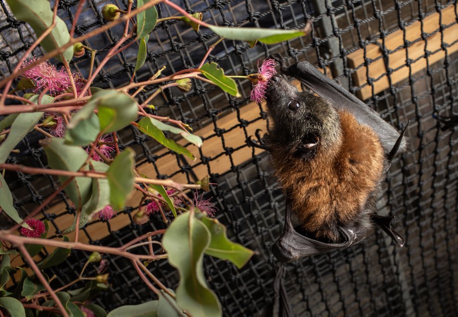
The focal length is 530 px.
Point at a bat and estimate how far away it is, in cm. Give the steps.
Location: (326, 163)
Endpoints: (308, 63), (337, 248)
Apparent size = sqrt((337 - 308)^2 + (248 - 63)^2) = 187 px
True size: about 24.8 cm
Distance = focal length * true size / apparent size = 530 * 24.8 / 187 = 70.3 cm
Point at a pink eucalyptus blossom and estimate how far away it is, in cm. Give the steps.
Location: (52, 78)
Endpoints: (22, 66), (83, 87)
Apparent size = sqrt((83 - 22)^2 + (87 - 66)^2) = 65 px
True size: about 6.3 cm
Distance = focal length * true size / apparent size = 530 * 6.3 / 65 = 51.4 cm
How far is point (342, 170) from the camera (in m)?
0.69
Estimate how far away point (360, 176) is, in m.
0.70
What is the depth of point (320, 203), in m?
0.70
